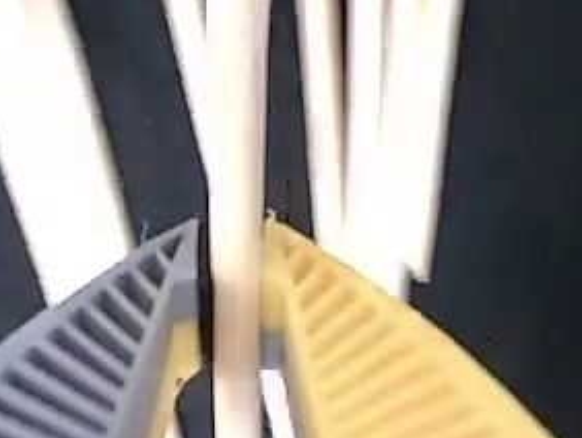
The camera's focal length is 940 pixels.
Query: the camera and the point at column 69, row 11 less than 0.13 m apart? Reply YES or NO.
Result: NO.
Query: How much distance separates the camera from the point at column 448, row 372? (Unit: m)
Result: 0.102 m.
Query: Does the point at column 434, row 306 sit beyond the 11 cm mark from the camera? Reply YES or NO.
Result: YES.
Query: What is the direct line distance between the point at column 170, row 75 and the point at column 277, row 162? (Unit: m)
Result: 0.034 m.
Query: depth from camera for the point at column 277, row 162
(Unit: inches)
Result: 8.8 in.
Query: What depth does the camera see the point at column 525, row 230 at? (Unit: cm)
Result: 21.4 cm.
